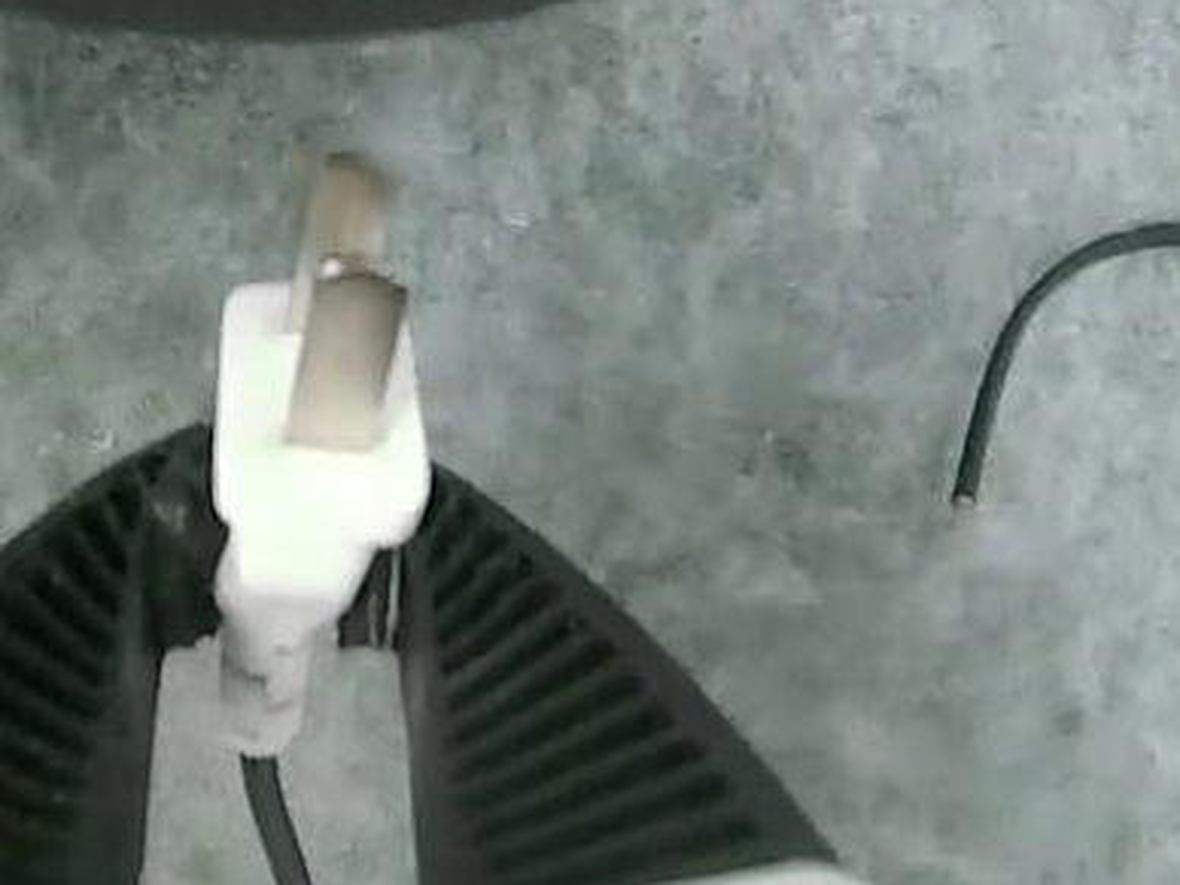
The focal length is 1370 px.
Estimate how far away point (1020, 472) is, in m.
0.250
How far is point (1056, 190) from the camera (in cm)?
25.1
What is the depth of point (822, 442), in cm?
24.3
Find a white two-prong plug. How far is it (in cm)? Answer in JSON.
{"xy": [317, 415], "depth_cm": 11.2}
